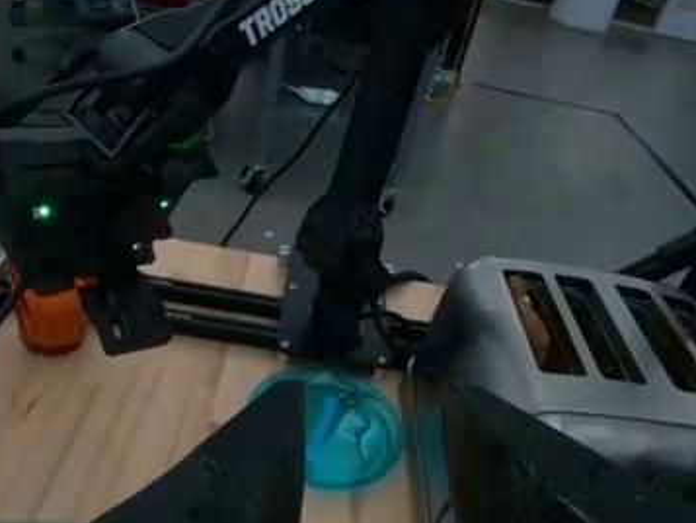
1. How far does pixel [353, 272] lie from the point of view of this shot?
25.3 inches.
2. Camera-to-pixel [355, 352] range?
27.6 inches.
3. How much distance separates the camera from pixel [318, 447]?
23.6 inches.
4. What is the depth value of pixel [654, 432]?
17.3 inches.
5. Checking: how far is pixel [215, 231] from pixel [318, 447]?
77.0 inches.
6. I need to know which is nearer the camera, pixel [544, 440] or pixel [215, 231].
Pixel [544, 440].
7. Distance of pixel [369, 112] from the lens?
22.6 inches.
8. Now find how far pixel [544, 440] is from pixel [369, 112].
20.4 inches.
